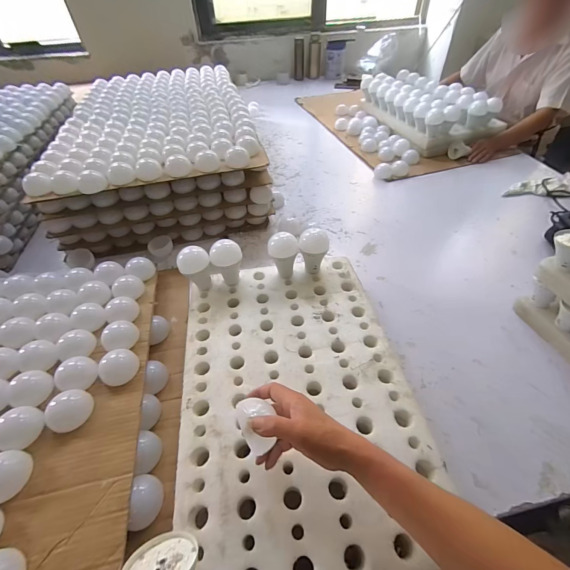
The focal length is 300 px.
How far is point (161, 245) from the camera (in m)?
0.82
